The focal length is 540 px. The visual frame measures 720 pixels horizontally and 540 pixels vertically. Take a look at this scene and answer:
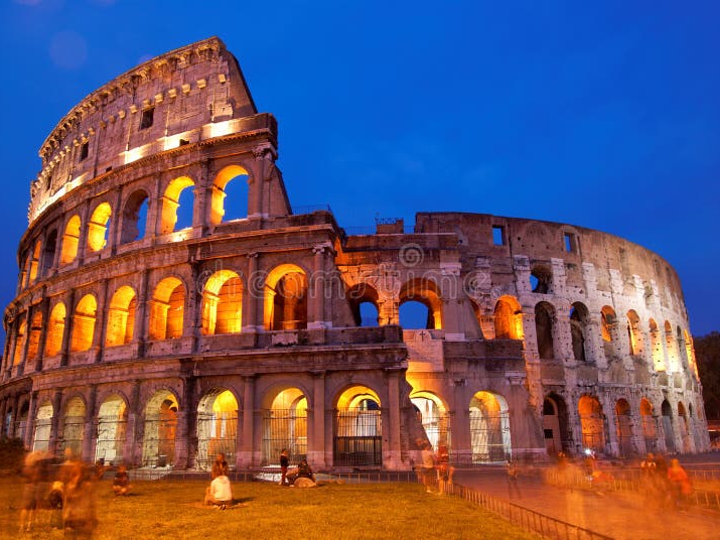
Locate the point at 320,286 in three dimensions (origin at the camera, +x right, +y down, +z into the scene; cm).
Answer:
(-140, 59, 1924)

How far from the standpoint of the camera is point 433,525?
8754mm

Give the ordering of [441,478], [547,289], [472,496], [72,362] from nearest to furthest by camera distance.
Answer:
[472,496]
[441,478]
[72,362]
[547,289]

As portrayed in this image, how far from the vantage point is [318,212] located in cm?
1977

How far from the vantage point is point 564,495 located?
12.7 metres

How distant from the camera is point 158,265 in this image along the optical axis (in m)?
20.9

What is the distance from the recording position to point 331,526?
8.77 metres

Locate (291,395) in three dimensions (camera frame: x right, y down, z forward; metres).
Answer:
(-2.85, 5.21, 22.46)

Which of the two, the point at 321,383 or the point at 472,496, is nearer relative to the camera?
the point at 472,496

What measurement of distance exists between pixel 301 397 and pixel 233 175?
9583 millimetres

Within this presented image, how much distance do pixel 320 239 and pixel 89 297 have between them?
426 inches

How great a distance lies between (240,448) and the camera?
59.9ft

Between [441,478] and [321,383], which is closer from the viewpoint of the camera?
[441,478]

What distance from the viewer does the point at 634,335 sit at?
2871cm

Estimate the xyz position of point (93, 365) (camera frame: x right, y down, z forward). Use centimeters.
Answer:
(-1021, 364, 2052)

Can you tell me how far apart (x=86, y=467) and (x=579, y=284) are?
24.5m

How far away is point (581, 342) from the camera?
2715cm

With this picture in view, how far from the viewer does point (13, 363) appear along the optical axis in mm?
25910

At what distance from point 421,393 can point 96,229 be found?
16.1 m

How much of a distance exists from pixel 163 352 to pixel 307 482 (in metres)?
8.66

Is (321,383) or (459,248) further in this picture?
(459,248)

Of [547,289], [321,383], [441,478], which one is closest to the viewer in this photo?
[441,478]

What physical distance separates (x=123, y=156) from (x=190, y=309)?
8679mm
